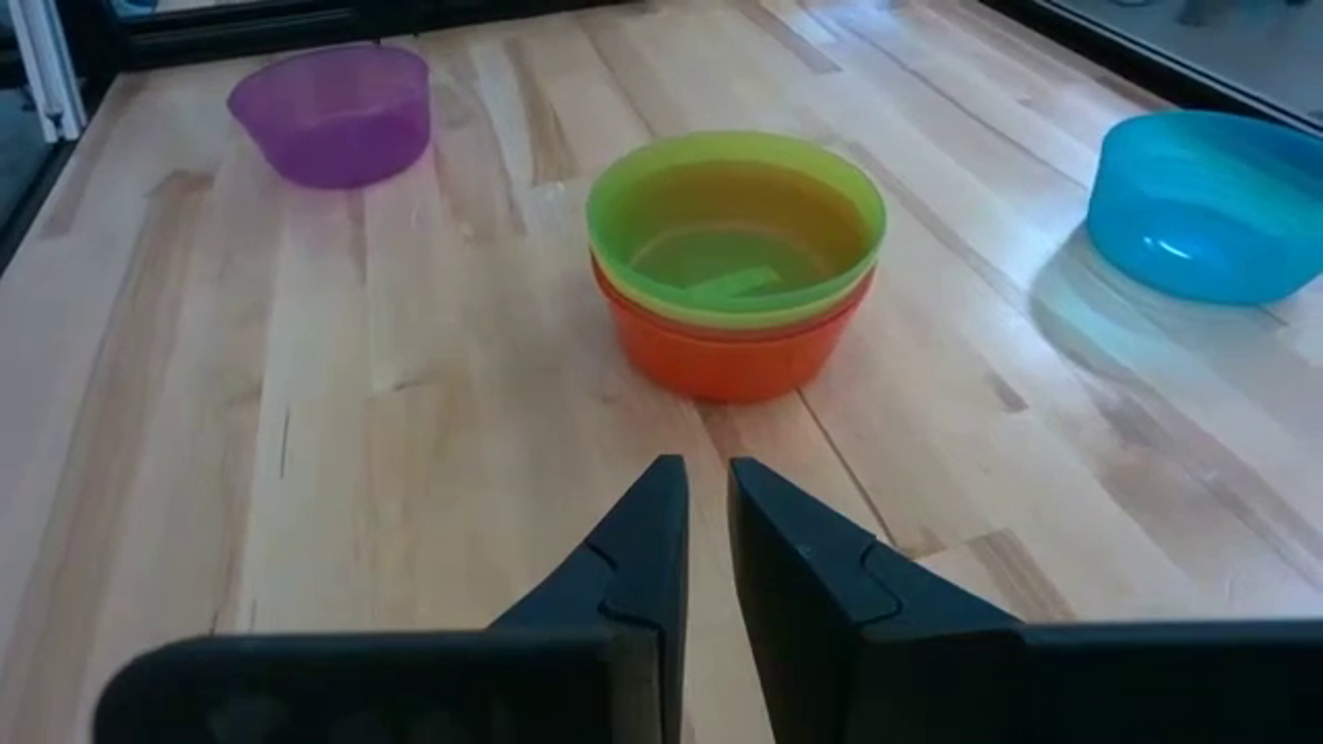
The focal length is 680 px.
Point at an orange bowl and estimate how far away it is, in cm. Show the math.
Pixel: (724, 370)
Opposite edges: (623, 347), (834, 347)
Size in the image = 834 - 623 = 211 px
True size ≈ 8.6 cm
Distance = focal length * true size / size in the image = 680 * 8.6 / 211 = 27.7 cm
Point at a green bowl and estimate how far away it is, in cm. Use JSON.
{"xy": [736, 220], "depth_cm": 30.3}
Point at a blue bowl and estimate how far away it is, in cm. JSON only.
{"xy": [1206, 205], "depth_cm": 37.5}
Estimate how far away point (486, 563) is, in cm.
23.9
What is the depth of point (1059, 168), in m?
0.41
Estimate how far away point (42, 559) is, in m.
0.24
